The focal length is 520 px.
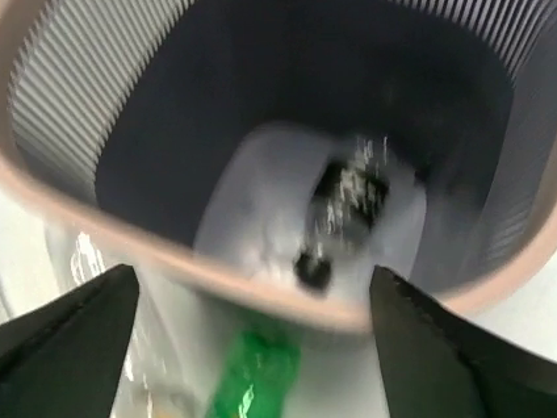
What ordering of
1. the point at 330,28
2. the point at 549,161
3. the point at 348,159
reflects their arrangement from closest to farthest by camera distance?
the point at 549,161, the point at 330,28, the point at 348,159

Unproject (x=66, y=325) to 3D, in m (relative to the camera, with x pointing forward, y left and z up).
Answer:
(0.100, 0.042, -0.023)

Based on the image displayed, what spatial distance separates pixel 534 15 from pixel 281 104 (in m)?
0.25

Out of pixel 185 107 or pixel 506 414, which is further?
pixel 185 107

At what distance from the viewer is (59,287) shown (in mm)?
487

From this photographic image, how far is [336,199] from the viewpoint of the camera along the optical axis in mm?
463

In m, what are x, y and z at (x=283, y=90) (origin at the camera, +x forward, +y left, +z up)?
(0.461, -0.004, 0.106)

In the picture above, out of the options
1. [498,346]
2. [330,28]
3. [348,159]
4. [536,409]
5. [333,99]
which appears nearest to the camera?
[536,409]

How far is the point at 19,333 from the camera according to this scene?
0.09 meters

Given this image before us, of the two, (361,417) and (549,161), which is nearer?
(549,161)

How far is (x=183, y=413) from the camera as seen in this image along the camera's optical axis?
0.43m

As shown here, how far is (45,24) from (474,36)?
0.25m

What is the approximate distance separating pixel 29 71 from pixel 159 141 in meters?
0.14

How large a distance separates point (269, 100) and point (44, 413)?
0.41 metres

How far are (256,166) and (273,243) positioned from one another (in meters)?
0.08

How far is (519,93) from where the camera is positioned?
0.962 feet

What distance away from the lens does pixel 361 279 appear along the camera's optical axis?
17.99 inches

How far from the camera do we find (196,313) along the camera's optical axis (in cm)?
46.8

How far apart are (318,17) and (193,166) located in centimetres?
16.2

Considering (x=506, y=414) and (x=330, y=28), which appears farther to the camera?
(x=330, y=28)

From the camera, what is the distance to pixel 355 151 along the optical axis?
1.648 feet

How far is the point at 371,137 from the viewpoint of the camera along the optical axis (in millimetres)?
489

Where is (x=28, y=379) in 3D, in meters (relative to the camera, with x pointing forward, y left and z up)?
(0.085, 0.042, -0.029)
